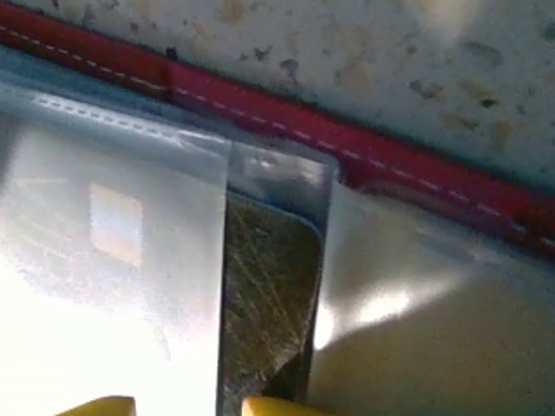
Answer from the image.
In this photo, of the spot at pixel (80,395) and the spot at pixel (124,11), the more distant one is the spot at pixel (80,395).
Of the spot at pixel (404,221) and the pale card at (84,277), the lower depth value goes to the spot at pixel (404,221).
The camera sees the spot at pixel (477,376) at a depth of 7 centimeters.
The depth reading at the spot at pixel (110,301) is 10 centimeters.
